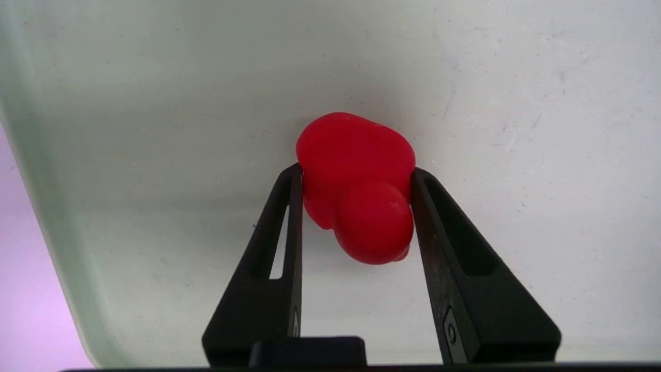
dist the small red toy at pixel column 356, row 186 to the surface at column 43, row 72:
135 mm
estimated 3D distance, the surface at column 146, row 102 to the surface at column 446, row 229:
125 mm
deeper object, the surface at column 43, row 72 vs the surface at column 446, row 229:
The surface at column 43, row 72
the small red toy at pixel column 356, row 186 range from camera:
124 mm
